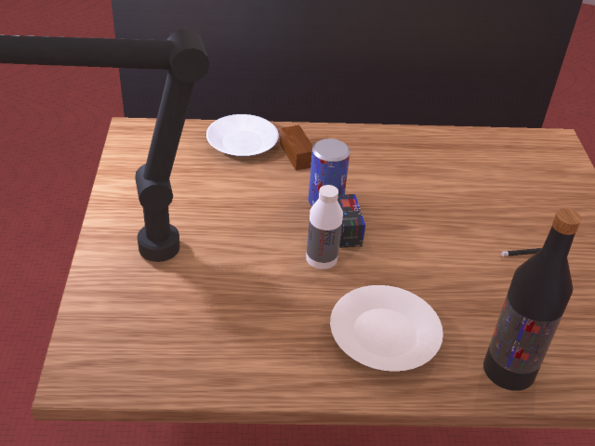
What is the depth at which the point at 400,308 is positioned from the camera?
1.202 meters

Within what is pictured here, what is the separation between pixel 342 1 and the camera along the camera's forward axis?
5.269 ft

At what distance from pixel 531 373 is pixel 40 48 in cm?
83.4

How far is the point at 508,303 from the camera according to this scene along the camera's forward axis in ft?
3.381

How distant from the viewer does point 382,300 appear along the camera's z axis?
47.57 inches

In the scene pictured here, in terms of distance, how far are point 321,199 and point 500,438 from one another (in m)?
0.980

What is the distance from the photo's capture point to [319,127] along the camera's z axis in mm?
1582

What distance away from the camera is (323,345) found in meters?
1.145

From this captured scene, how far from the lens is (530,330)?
1017mm

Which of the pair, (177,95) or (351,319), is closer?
(177,95)

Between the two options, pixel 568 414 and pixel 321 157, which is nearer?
pixel 568 414

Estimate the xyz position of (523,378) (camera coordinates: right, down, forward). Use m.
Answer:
(0.321, 0.221, 1.085)

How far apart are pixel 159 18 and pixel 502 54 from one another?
76.1 cm

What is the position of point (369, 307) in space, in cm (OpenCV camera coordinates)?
(11.4, 13.3, 120.1)

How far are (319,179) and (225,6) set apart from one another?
510mm

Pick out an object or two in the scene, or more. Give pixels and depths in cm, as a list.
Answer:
- box [350, 222]: 128.4 cm
- plate [386, 328]: 117.2 cm
- bottle [533, 308]: 99.3 cm

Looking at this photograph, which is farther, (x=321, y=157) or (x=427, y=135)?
(x=427, y=135)

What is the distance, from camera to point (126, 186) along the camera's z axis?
1.403m
